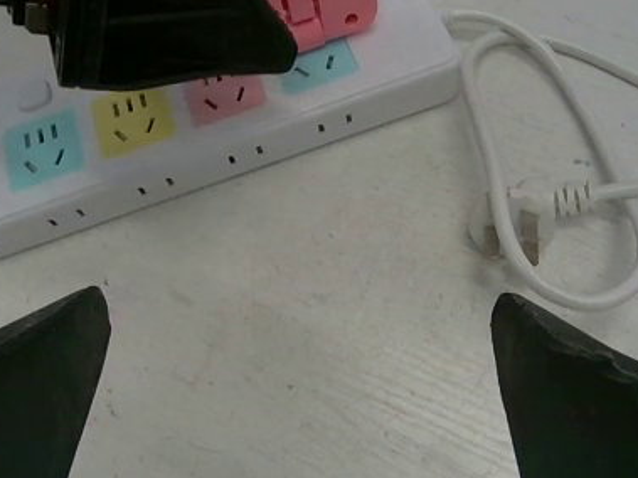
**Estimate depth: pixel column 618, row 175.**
28.0 cm

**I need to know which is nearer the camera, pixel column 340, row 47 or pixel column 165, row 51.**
Pixel column 165, row 51

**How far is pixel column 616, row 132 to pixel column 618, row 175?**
2.5 cm

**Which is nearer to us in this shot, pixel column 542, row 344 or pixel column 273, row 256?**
Pixel column 542, row 344

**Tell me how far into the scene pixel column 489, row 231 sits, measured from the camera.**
27.2 cm

